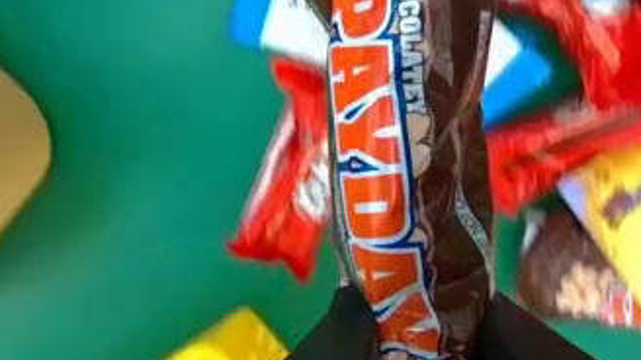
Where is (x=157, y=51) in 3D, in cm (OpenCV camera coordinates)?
(-5.8, -4.5, 22.9)

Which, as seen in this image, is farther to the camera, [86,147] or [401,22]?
[86,147]

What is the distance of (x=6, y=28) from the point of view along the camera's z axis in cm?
23.6

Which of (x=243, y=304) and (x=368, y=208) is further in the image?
(x=243, y=304)

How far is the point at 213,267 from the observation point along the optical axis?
0.251 meters

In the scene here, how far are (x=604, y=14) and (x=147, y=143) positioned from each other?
6.34 inches

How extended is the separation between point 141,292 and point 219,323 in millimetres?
35

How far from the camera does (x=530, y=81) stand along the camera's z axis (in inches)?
7.75

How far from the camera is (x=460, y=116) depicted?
8.7 cm

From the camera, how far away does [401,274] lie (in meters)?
0.086

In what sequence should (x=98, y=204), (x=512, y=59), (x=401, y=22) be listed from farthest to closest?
(x=98, y=204) → (x=512, y=59) → (x=401, y=22)

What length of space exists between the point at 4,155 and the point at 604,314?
0.200 metres

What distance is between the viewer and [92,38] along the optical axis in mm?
232

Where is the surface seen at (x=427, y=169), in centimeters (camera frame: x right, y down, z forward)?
(1.4, -0.1, 8.5)

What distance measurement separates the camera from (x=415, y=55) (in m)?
0.083

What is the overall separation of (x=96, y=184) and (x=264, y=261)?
72 mm

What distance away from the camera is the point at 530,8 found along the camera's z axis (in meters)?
0.190

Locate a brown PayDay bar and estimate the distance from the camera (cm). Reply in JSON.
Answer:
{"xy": [397, 145], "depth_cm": 8.4}
